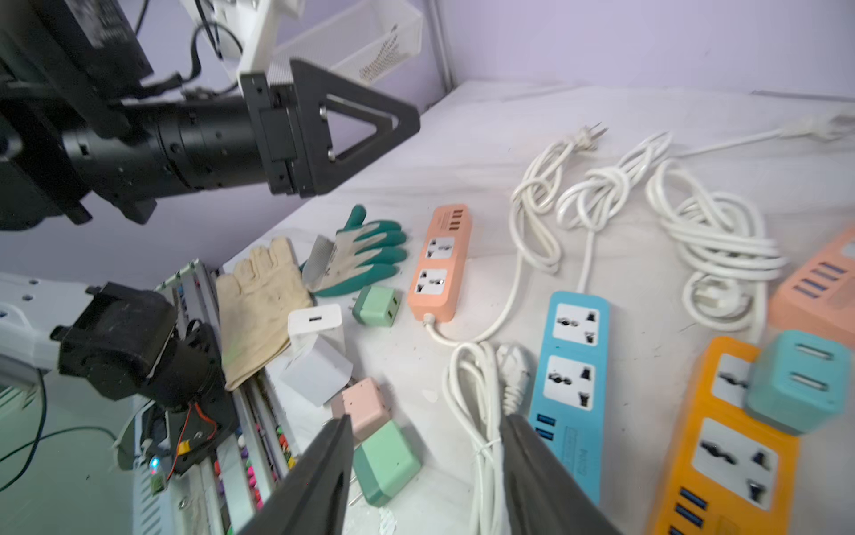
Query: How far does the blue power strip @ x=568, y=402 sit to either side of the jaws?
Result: 111 mm right.
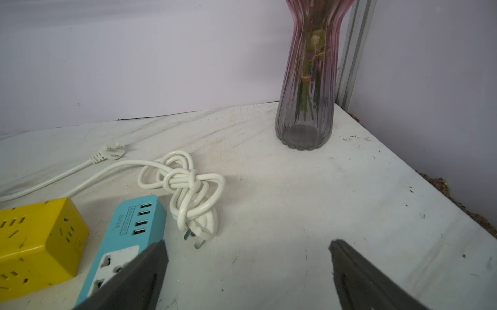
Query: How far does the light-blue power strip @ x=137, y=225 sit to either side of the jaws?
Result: 122 mm left.
